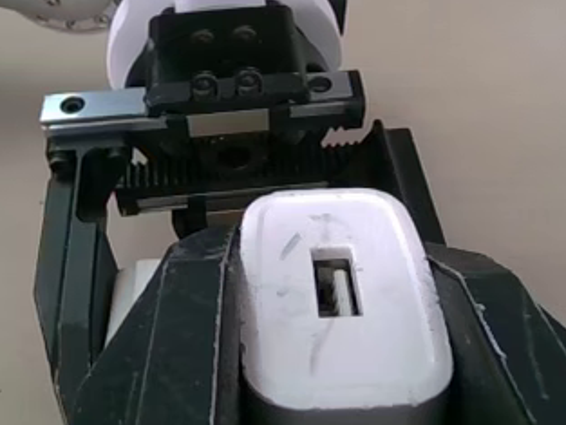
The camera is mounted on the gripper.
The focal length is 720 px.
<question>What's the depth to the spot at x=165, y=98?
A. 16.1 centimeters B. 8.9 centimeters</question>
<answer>A</answer>
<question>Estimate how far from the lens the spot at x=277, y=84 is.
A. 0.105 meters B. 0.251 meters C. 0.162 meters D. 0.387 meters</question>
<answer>C</answer>
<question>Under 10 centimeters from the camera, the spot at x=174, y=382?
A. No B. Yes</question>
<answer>B</answer>
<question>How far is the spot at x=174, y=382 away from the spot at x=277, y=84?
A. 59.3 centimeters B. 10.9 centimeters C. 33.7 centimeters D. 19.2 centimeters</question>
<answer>B</answer>
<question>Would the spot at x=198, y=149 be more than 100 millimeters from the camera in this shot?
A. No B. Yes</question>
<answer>B</answer>
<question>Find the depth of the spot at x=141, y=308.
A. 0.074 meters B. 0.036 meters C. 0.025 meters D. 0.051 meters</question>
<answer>A</answer>
